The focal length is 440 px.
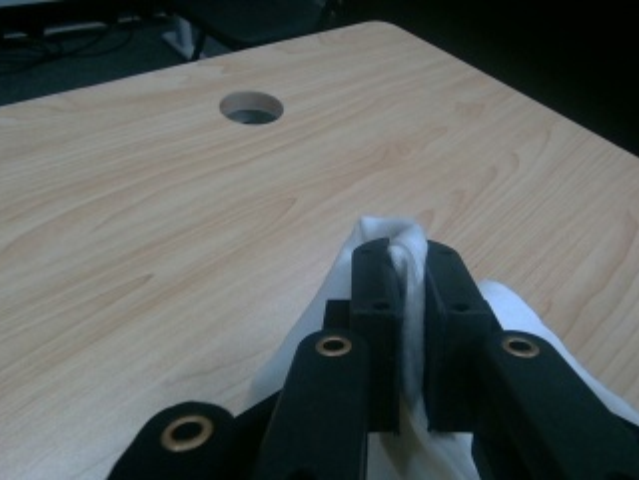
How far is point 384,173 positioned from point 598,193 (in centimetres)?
17.5

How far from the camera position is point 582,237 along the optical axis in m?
0.287

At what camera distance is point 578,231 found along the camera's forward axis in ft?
0.955

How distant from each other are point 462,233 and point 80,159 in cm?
25.0

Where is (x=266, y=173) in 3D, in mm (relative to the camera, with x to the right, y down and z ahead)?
(-35, -45, 299)

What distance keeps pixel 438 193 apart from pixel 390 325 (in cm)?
24.4

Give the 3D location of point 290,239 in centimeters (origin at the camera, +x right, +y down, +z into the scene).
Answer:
(-1.6, -0.1, 26.0)

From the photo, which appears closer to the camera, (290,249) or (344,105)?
(290,249)

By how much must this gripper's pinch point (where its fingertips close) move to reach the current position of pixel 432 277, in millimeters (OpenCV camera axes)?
(3, 0, -25)

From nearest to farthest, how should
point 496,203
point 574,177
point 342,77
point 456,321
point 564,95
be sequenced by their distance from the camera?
point 456,321
point 496,203
point 574,177
point 342,77
point 564,95

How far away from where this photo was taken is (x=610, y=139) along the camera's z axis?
433 millimetres

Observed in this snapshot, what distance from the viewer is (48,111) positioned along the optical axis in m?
0.320

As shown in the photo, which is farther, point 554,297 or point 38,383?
point 554,297

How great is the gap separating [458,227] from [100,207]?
219 mm

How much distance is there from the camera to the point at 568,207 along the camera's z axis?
0.308 meters

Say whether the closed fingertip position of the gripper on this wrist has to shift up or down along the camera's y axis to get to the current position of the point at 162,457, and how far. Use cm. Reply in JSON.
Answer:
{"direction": "down", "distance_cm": 1.9}

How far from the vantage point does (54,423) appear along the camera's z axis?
0.181 meters

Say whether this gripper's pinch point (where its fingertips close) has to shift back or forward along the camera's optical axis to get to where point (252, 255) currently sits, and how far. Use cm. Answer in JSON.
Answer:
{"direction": "forward", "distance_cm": 13.7}

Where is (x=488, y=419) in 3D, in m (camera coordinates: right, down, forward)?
(0.027, 0.028, 0.066)

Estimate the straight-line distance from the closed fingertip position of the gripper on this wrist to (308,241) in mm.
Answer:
151

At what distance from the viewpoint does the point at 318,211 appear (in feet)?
0.915

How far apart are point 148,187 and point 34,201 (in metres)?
0.060

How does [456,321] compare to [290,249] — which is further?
[290,249]

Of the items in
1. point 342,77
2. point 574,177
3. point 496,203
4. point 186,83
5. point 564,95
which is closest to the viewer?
point 496,203

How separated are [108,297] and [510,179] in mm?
281

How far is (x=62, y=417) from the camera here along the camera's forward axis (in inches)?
7.21

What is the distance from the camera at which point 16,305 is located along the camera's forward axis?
0.216m
